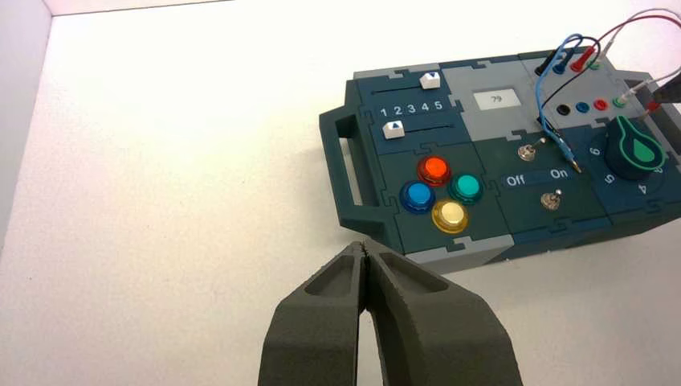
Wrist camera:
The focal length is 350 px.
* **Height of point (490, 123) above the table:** 8.7 centimeters
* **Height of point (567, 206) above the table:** 8.8 centimeters
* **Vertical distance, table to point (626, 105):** 8.7 centimeters
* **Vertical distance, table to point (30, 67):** 1.7 centimeters
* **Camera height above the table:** 37.7 centimeters
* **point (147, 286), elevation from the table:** 0.0 centimeters
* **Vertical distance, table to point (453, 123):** 8.8 centimeters
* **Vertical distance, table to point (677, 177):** 8.8 centimeters
